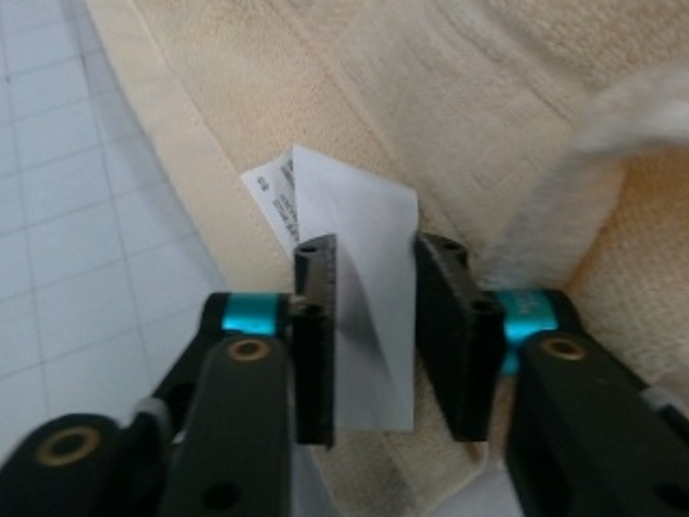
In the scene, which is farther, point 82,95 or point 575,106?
point 82,95

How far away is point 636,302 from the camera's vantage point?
87 mm

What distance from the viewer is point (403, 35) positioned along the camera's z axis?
13.4 centimetres

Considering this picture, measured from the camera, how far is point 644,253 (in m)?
0.088

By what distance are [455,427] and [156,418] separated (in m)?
0.049

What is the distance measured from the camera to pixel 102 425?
58 millimetres

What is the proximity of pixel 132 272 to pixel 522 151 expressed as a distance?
3.80 inches

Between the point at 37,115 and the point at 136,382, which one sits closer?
the point at 136,382

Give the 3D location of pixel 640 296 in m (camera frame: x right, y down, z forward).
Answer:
(0.054, 0.007, 0.087)

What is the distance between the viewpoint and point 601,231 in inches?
3.63

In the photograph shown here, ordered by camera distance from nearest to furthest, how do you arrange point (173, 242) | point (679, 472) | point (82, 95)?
point (679, 472) < point (173, 242) < point (82, 95)

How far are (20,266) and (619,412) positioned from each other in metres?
0.127

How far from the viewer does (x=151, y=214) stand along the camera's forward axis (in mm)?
120

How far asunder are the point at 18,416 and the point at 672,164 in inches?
5.51

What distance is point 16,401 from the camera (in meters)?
0.098

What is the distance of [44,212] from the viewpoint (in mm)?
118

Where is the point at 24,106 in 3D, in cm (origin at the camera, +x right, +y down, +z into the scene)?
(-9.4, -4.5, 13.2)
